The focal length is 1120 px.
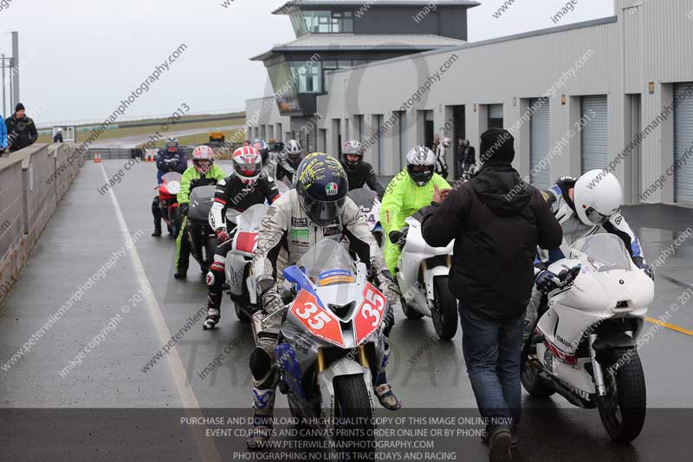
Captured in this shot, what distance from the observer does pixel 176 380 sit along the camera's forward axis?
923cm

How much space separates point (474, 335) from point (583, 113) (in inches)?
1096

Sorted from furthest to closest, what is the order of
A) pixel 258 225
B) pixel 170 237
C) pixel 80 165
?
pixel 80 165 → pixel 170 237 → pixel 258 225

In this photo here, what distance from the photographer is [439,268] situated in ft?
35.4

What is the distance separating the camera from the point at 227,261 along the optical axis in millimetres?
11297

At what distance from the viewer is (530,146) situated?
3778 cm

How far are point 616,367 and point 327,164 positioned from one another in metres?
2.20

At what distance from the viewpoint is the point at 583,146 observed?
33594 millimetres

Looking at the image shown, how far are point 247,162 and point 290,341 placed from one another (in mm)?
5933

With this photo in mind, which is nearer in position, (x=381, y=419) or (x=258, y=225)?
(x=381, y=419)

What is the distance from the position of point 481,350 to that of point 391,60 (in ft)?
156

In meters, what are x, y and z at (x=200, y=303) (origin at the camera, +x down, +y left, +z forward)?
(0.87, 1.75, 13.45)

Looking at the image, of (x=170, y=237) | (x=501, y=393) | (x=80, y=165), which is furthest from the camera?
(x=80, y=165)

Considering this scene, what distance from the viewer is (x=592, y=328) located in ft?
23.2

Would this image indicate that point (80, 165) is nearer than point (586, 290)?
No

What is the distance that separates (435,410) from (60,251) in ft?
42.4

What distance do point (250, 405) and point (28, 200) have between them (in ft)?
40.7

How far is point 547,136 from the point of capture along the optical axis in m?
36.3

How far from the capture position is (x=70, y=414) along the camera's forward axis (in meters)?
8.02

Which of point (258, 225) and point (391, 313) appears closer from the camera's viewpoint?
point (391, 313)

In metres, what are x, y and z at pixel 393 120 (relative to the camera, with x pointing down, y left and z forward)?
(-5.22, -2.24, 53.31)

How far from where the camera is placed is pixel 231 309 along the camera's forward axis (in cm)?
1305

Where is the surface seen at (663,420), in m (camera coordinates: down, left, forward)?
(1.28, -2.14, 7.58)
